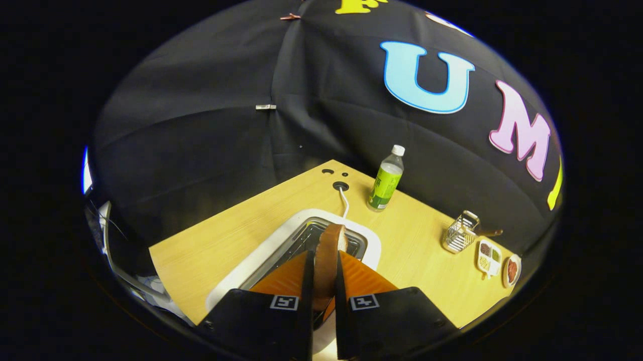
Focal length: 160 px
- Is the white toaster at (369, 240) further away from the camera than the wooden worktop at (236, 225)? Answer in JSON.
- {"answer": false}
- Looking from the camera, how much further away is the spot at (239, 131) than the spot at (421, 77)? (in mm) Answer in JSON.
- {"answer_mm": 263}
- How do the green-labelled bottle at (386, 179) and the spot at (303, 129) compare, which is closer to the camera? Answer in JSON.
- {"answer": "green-labelled bottle at (386, 179)"}
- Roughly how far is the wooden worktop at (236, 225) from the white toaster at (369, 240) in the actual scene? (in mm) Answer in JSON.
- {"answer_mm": 325}
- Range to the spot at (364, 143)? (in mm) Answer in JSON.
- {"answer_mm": 589}
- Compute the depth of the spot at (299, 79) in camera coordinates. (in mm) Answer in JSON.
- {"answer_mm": 590}
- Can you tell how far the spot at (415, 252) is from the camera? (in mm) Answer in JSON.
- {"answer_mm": 328}
